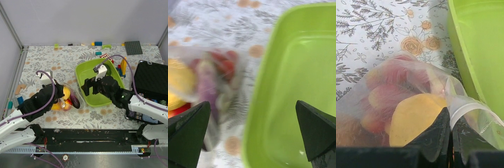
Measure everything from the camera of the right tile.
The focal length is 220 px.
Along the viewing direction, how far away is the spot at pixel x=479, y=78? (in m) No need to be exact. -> Maybe 0.41 m.
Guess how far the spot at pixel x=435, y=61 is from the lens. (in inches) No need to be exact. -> I'd say 16 in.
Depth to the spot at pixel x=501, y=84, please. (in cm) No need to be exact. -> Close to 41 cm.
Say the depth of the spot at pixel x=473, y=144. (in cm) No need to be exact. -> I'd estimate 8 cm.
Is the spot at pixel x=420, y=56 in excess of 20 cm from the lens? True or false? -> True
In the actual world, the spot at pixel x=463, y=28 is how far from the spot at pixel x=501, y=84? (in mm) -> Close to 136 mm.
